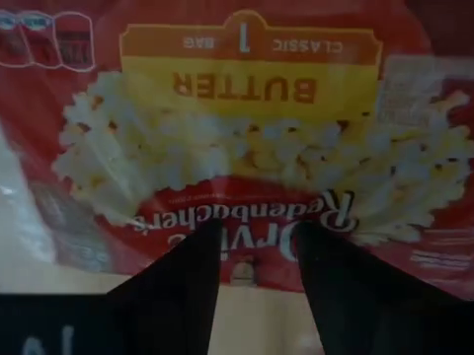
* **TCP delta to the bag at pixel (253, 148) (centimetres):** left: 0; up: 3; back: 1
